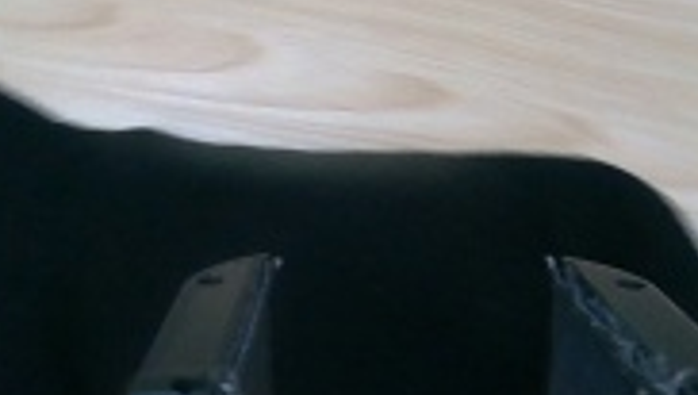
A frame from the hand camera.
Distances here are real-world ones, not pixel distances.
I'd like to know the distance between the spot at pixel (124,278) and the spot at pixel (427,331).
From the spot at pixel (124,278) to the spot at pixel (427,331) it is 0.070 m.
Compare the spot at pixel (385,17) with the spot at pixel (642,239): which one is closer to the camera?
Of the two, the spot at pixel (385,17) and the spot at pixel (642,239), the one nearest the camera is the spot at pixel (642,239).
Give me the depth of the spot at pixel (124,278).
In this image, the depth of the spot at pixel (124,278) is roughly 0.189 m.
Which sits in front relative to the camera, the spot at pixel (465,5) or the spot at pixel (427,331)?
Of the spot at pixel (465,5) and the spot at pixel (427,331), the lower depth value goes to the spot at pixel (427,331).
